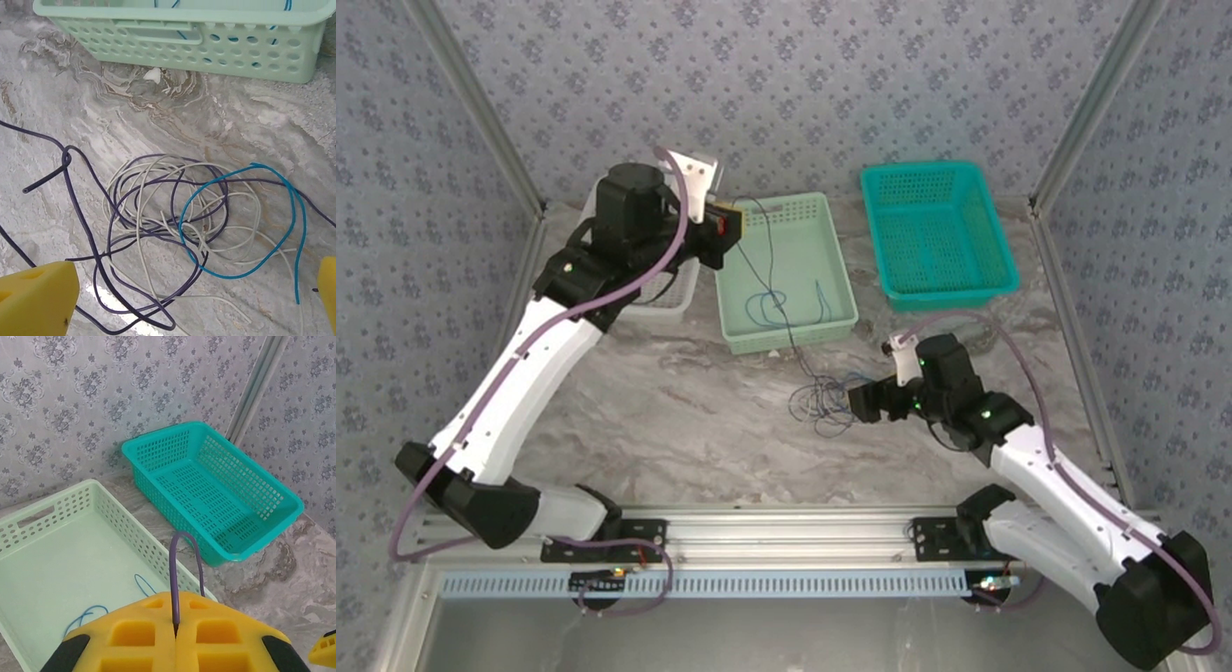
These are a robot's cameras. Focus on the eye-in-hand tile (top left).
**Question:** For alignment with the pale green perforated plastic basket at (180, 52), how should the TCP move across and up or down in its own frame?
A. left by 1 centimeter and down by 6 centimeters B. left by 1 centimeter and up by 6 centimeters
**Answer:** B

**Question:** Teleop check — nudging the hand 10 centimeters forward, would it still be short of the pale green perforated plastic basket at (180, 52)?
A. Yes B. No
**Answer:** A

